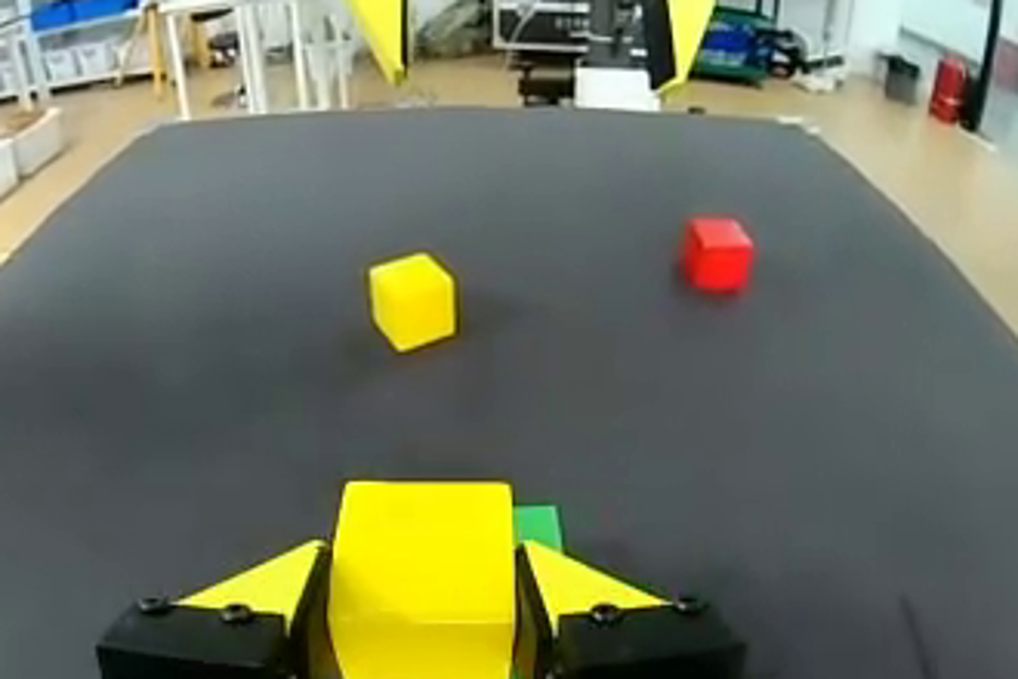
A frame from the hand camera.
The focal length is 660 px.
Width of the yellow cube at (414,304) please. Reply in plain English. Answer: 39 mm, roughly.
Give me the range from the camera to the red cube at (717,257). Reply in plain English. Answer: It's 330 mm away.
